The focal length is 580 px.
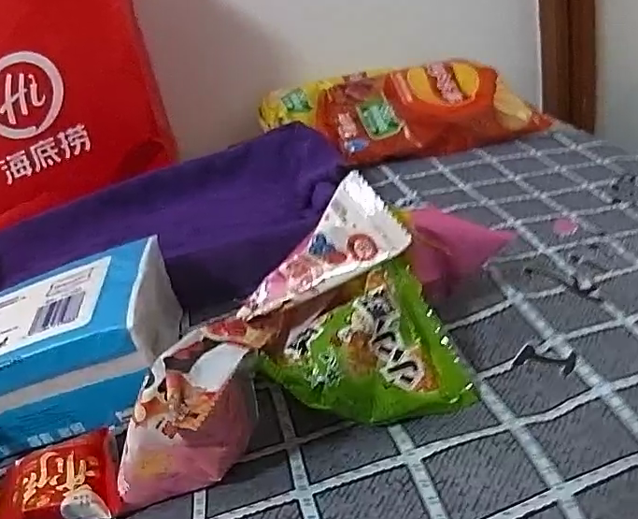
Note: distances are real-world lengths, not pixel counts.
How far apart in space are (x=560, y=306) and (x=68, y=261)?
0.398m

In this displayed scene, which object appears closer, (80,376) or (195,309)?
(80,376)

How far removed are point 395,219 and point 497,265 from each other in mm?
106

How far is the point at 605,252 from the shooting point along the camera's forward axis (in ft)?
1.024

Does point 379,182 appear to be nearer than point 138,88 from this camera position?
Yes

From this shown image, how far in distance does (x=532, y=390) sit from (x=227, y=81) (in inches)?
20.78

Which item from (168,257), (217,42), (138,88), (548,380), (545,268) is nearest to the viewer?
(548,380)

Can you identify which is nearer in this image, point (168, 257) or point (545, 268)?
point (545, 268)

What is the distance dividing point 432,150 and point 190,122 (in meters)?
0.301

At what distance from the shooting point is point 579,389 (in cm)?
22.0

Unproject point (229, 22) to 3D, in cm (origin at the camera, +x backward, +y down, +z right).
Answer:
(-60.8, -27.1, -10.6)

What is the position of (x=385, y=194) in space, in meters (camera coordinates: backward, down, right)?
(-0.435, -0.050, 0.049)

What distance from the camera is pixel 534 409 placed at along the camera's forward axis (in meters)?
0.218

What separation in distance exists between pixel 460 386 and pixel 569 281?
4.24 inches

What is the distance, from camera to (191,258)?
33.7 cm

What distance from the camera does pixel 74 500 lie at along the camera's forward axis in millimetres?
213

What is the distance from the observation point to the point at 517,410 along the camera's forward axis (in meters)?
0.220

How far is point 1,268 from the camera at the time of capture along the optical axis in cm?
49.6

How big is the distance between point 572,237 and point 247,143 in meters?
0.303

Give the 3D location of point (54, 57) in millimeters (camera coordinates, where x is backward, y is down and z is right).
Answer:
(-468, -198, -241)

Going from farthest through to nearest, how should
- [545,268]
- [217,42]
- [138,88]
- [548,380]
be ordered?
[217,42] → [138,88] → [545,268] → [548,380]

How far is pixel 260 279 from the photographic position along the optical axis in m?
0.346

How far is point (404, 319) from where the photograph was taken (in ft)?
0.761
